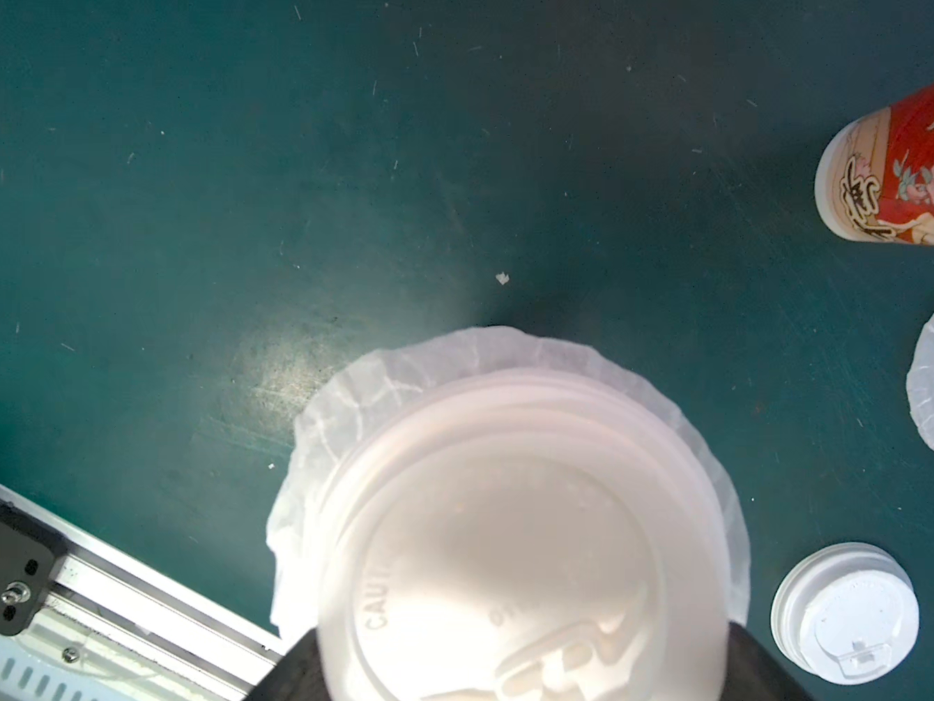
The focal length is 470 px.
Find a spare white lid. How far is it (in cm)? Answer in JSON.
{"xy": [846, 612], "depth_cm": 30.3}
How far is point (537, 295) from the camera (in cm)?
26.6
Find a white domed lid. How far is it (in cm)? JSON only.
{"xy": [495, 564], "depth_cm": 8.8}
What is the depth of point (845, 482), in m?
0.30
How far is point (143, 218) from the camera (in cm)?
24.9
